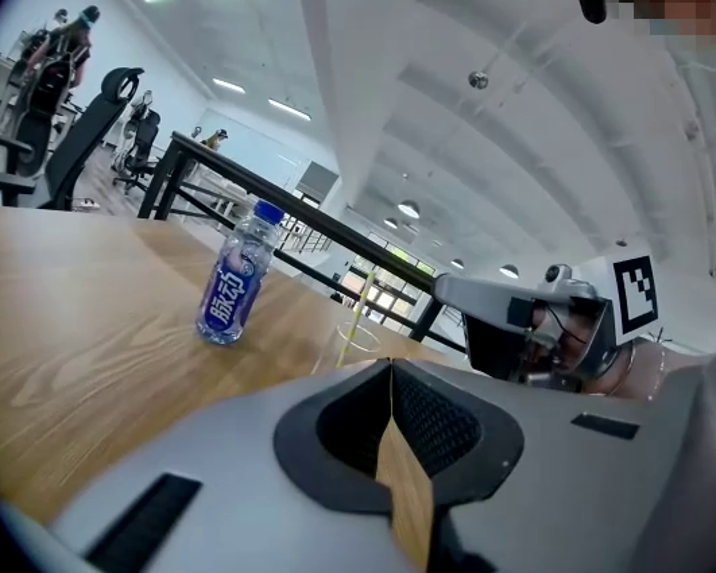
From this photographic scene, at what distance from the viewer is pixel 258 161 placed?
4.441 metres

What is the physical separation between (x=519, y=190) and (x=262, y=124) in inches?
250.53

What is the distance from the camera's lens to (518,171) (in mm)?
2649

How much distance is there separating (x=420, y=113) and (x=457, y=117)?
695 mm

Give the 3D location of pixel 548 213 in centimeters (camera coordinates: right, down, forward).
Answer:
(392.8, -146.2, 298.1)

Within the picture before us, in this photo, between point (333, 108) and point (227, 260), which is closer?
point (227, 260)

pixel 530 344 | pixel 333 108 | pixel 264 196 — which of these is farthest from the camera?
pixel 333 108

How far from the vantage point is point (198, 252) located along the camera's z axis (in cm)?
48.7

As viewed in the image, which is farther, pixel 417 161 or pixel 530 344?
pixel 417 161

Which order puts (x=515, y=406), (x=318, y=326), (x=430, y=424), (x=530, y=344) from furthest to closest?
(x=318, y=326)
(x=530, y=344)
(x=430, y=424)
(x=515, y=406)

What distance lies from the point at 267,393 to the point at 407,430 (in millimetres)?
70

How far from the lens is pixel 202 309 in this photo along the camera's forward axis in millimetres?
271

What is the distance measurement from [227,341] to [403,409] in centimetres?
29.6

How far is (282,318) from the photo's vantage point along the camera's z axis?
0.456 m

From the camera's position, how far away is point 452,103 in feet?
7.259

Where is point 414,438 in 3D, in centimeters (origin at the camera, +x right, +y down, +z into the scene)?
(2.5, 7.6, 8.7)

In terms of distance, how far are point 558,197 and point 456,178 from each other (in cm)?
215.5

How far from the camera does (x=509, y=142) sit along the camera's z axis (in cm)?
225.6

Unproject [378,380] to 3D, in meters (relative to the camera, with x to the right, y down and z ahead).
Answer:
(0.009, 0.048, 0.099)

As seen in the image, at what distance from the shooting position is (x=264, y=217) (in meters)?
0.258

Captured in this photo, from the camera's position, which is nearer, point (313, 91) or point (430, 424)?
point (430, 424)

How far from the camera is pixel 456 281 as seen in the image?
0.482 ft

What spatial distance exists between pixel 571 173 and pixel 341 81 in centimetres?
365.0
